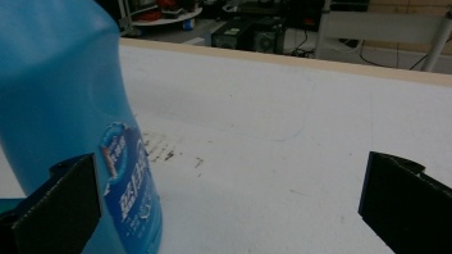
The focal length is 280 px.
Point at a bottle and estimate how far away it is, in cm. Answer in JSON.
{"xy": [32, 55], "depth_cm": 9.1}
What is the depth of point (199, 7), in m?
2.929
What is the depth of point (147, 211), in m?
0.181
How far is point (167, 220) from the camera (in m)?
0.228
